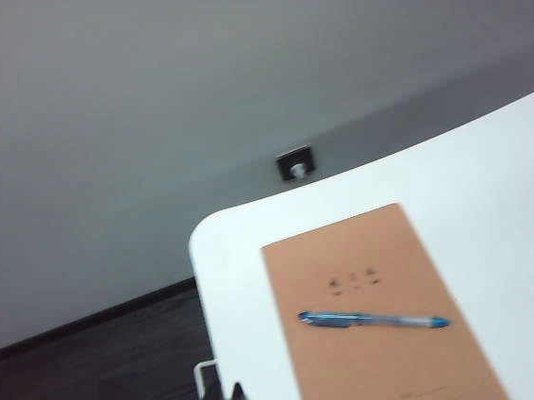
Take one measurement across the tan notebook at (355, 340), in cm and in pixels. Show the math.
True size ≈ 17.6 cm
Opposite edges: (292, 361), (456, 307)
Size in the image = sqrt((456 - 292)^2 + (361 - 307)^2) = 173 px
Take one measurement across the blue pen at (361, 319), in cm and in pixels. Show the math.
True size ≈ 14.8 cm
Opposite edges: (300, 319), (446, 319)
Size in the image = 446 - 300 = 146 px
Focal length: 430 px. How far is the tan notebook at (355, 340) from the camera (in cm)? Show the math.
Depth = focal length * true size / size in the image = 430 * 17.6 / 173 = 43.7 cm
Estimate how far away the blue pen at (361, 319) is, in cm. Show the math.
Depth = focal length * true size / size in the image = 430 * 14.8 / 146 = 43.6 cm
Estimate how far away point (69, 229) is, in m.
1.021
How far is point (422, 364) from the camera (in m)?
0.415
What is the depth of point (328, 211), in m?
0.548
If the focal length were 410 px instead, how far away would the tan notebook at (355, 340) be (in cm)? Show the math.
Depth = focal length * true size / size in the image = 410 * 17.6 / 173 = 41.7 cm
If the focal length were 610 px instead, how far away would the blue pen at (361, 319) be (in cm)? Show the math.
Depth = focal length * true size / size in the image = 610 * 14.8 / 146 = 61.8 cm
